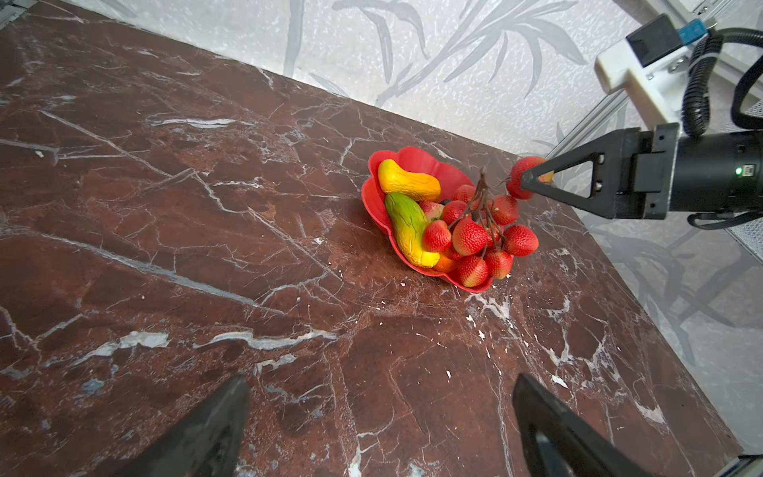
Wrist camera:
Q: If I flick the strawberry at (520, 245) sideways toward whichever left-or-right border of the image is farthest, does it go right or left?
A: left
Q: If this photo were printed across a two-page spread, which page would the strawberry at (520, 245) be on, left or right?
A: right
